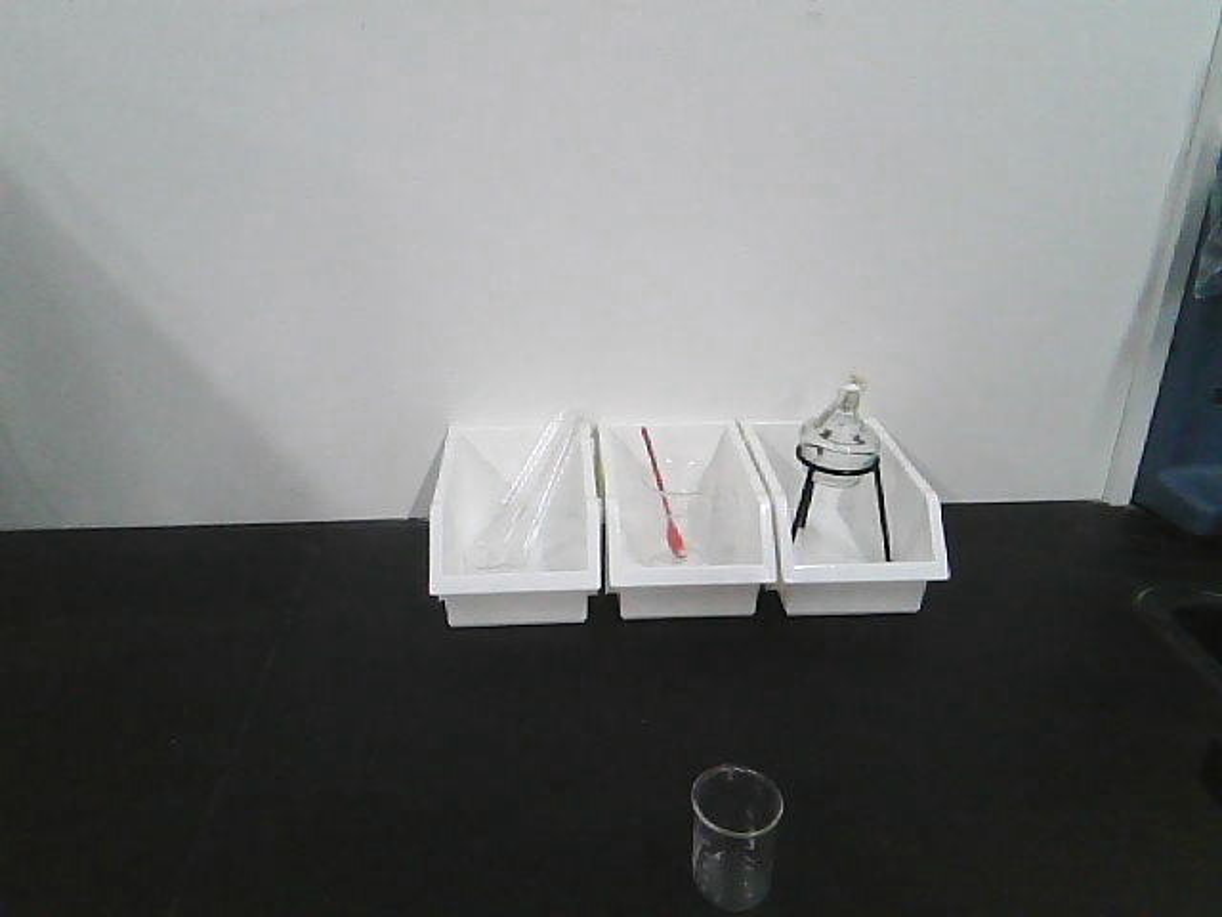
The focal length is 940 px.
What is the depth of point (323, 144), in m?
0.906
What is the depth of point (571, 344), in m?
0.998
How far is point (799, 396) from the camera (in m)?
1.034
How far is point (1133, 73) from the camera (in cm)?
91.3
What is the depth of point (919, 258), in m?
0.986
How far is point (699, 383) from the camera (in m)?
1.021
